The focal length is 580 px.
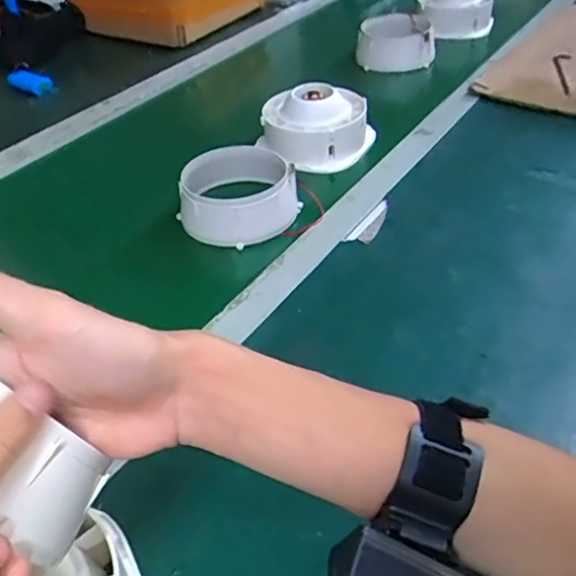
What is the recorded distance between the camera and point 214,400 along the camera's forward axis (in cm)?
26.9

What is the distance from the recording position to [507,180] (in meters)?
0.619

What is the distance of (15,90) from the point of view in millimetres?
888

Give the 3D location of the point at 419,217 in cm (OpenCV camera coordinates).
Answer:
(13.1, -7.0, 58.1)

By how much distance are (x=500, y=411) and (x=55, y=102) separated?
2.551 feet

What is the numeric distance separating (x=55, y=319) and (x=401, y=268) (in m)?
0.360

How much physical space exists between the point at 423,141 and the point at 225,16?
1.710 feet

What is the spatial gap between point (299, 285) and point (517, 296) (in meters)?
0.187

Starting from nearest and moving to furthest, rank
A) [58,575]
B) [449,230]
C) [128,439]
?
1. [128,439]
2. [58,575]
3. [449,230]

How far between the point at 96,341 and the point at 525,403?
0.316m

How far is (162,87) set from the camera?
0.911 meters

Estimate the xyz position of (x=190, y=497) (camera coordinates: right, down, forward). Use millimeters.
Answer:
(-62, 133, 371)

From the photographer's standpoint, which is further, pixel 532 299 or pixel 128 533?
pixel 532 299

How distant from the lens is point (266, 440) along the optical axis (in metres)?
0.274

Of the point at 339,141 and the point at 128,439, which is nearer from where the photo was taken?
the point at 128,439

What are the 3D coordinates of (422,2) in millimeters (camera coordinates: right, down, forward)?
(232, -492, 1004)

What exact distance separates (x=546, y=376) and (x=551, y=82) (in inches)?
20.66

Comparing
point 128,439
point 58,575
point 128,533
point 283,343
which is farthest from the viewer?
point 283,343

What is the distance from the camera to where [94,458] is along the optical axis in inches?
10.36

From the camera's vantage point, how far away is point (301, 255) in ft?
1.824

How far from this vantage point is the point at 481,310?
1.587 ft

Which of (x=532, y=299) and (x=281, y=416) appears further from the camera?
(x=532, y=299)

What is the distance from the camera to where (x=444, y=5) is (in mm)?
968
